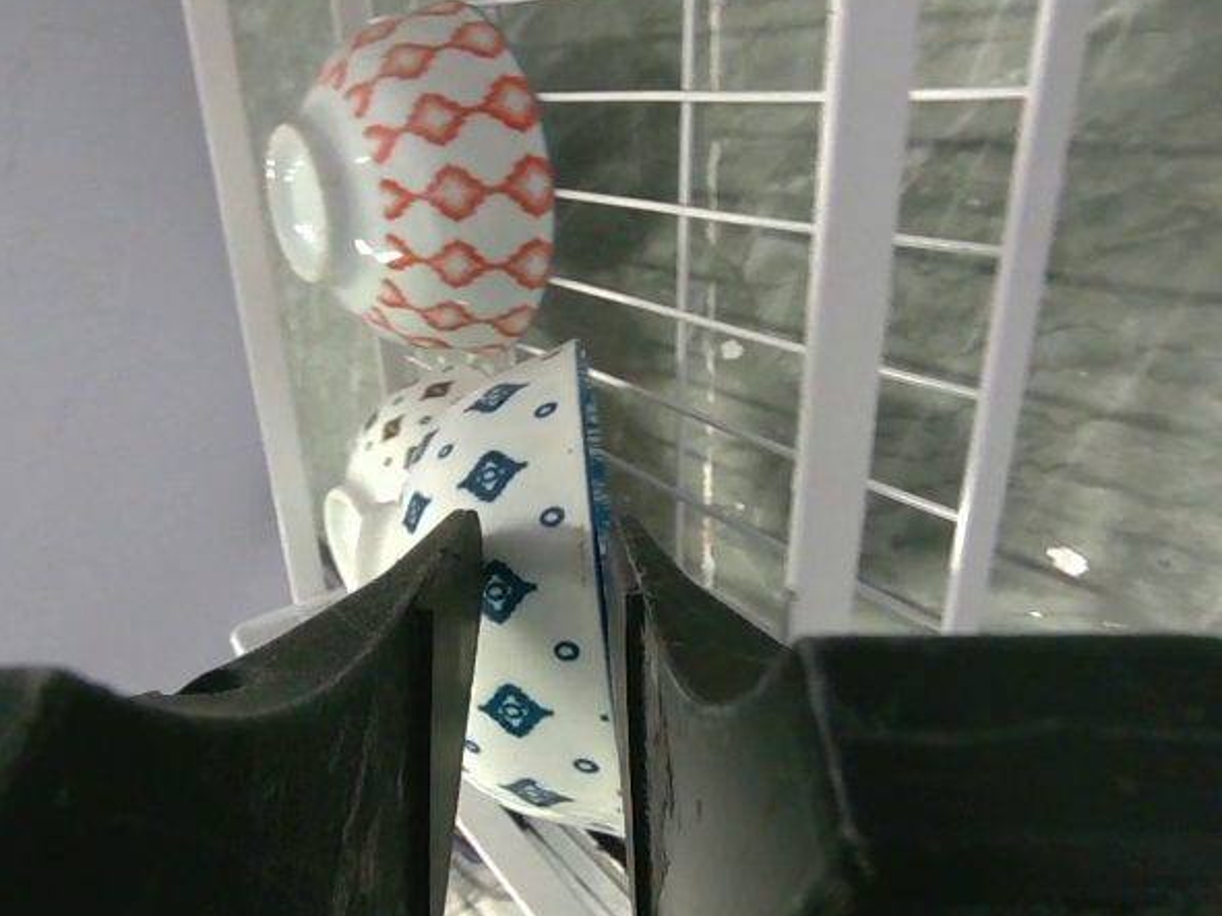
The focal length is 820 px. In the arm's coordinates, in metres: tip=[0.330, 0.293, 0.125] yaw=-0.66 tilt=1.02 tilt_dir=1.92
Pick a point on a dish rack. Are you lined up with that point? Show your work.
Dish rack: at (852, 282)
Spot straight below the gripper: (559, 524)
Offset right in the picture: about 0.047 m
Offset up in the picture: about 0.052 m
Picture right, in the arm's axes = (cos(yaw), sin(yaw)) = (cos(-0.66), sin(-0.66)) = (0.790, -0.613)
Picture up, in the arm's axes = (-sin(yaw), cos(yaw)) = (0.613, 0.790)
Move = offset right * picture right + offset up * picture up = 0.047 * (0.790, -0.613) + 0.052 * (0.613, 0.790) = (0.069, 0.012) m
Goal = tip + move = (0.330, 0.293) + (0.069, 0.012) = (0.399, 0.305) m
Length of the move = sqrt(0.069^2 + 0.012^2) = 0.070 m
Lined up (within 0.02 m)? 0.070 >= 0.02, so no
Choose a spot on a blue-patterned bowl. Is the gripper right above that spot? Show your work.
Blue-patterned bowl: at (511, 453)
Spot straight below the gripper: (559, 524)
Offset right in the picture: about -0.020 m
Offset up in the picture: about 0.006 m
Picture right, in the arm's axes = (cos(yaw), sin(yaw)) = (cos(-0.66), sin(-0.66)) = (0.790, -0.613)
Picture up, in the arm's axes = (-sin(yaw), cos(yaw)) = (0.613, 0.790)
Move = offset right * picture right + offset up * picture up = -0.020 * (0.790, -0.613) + 0.006 * (0.613, 0.790) = (-0.012, 0.017) m
Goal = tip + move = (0.330, 0.293) + (-0.012, 0.017) = (0.318, 0.310) m
Length of the move = sqrt((-0.012)^2 + 0.017^2) = 0.021 m
Lined up (within 0.02 m)? 0.021 >= 0.02, so no
